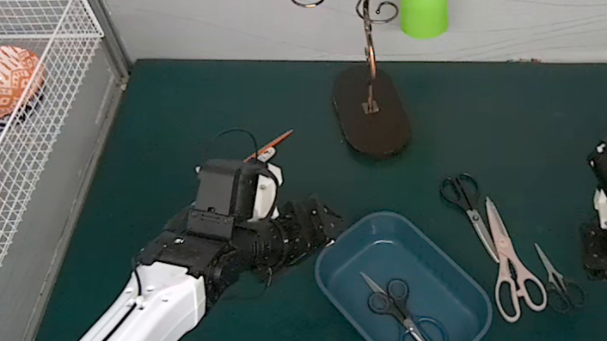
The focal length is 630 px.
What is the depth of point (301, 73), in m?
1.21
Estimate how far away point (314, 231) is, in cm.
75.8
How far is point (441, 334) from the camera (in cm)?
89.2
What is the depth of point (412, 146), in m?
1.13
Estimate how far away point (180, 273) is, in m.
0.58
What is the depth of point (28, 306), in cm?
95.7
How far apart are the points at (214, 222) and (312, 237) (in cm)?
13.4
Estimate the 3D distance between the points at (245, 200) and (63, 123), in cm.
24.1
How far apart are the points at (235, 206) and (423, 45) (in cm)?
44.9
